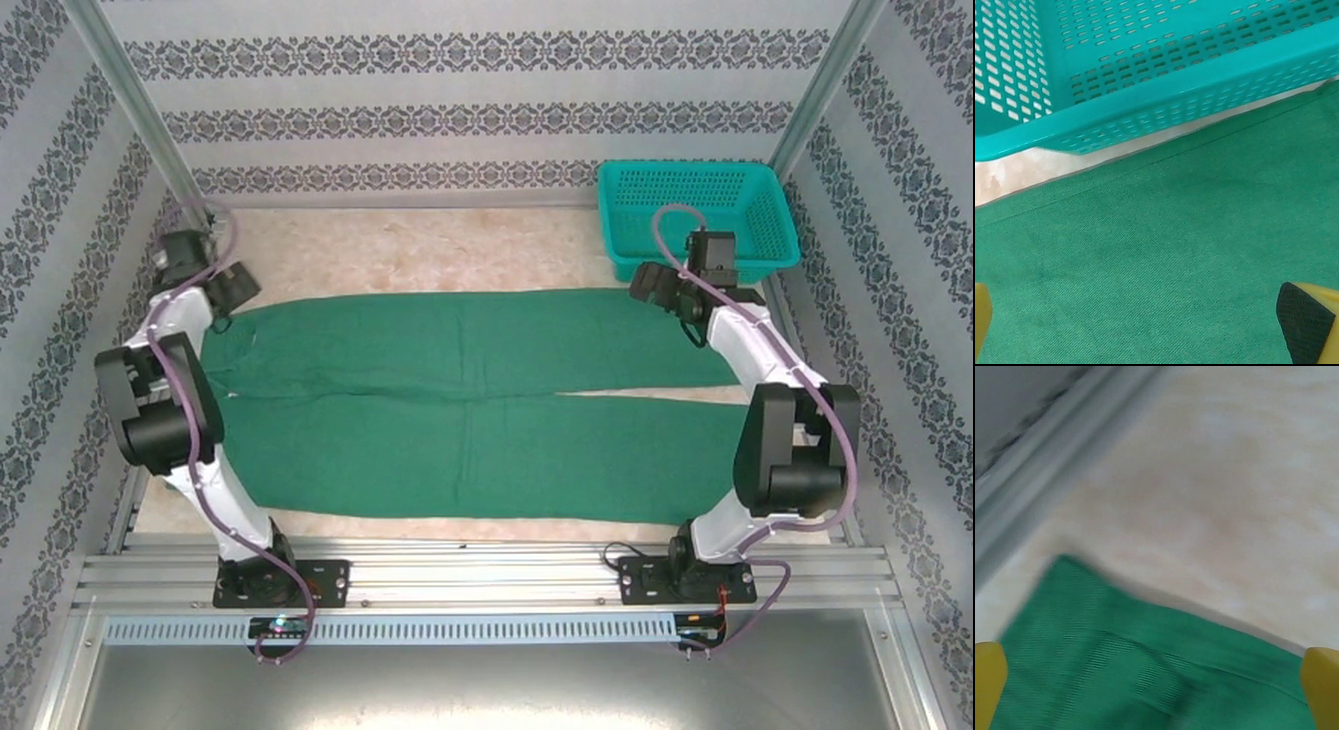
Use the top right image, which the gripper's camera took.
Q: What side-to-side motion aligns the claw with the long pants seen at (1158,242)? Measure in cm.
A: Roughly 1.7 centimetres to the right.
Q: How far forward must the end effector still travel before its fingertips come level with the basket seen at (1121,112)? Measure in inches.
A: Estimated 2.9 inches.
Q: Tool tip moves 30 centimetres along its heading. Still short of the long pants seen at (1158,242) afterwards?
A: no
